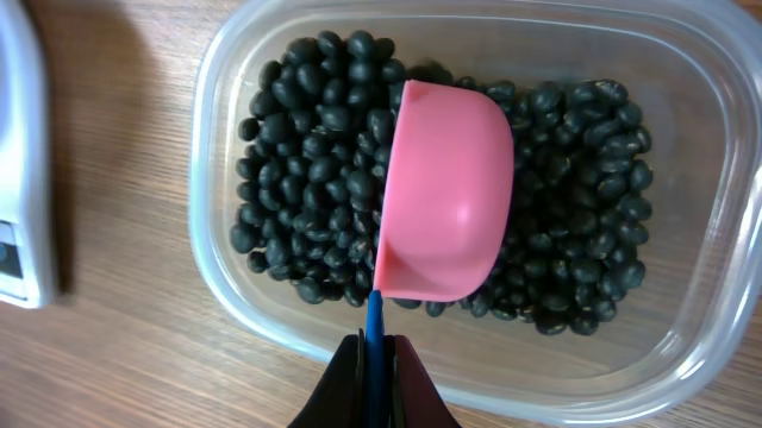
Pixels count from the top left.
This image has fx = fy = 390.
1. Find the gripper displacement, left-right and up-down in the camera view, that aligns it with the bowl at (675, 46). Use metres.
Go 0.11 metres to the right and 0.07 metres up.
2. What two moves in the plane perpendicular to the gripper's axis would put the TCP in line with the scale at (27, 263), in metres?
Aligning the claw with the scale at (27, 263) in the gripper frame takes 0.22 metres to the left and 0.06 metres down.
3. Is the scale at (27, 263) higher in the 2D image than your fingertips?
Yes.
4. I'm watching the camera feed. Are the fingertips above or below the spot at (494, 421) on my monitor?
In the photo, the fingertips are above the spot at (494, 421).
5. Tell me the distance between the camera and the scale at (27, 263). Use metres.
About 0.24 metres from the camera.
